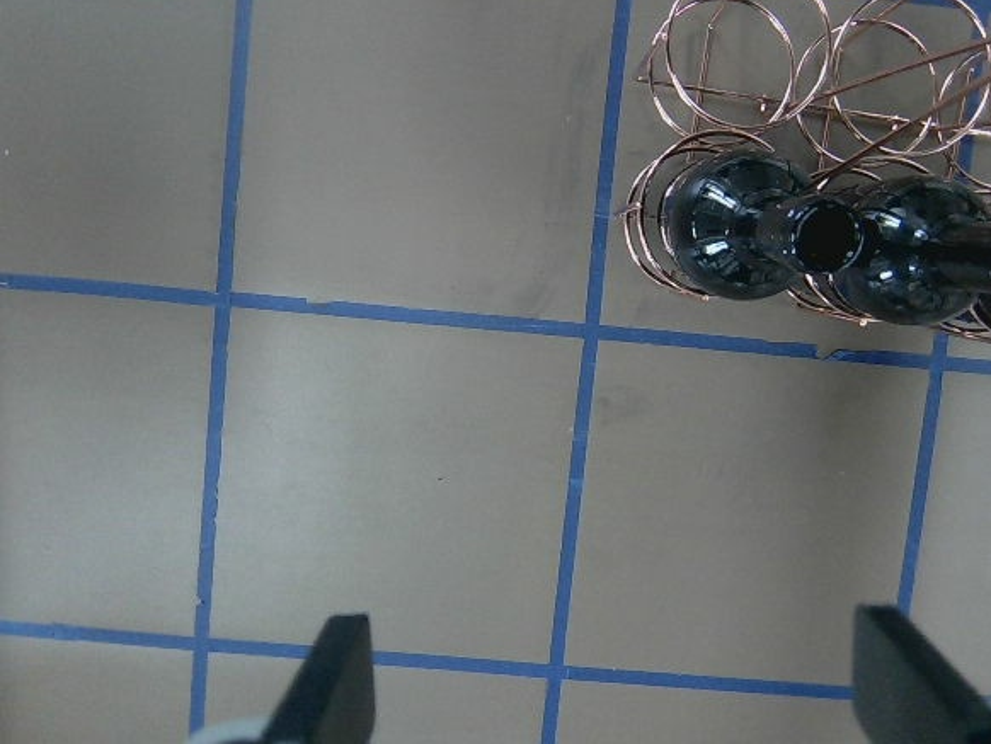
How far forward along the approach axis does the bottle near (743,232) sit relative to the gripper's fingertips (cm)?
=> Estimated 18.7 centimeters.
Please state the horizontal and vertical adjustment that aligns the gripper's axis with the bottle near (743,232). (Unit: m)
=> In the end effector's frame, pointing the fingers straight at the bottle near (743,232) calls for a shift of 0.070 meters to the right and 0.081 meters up.
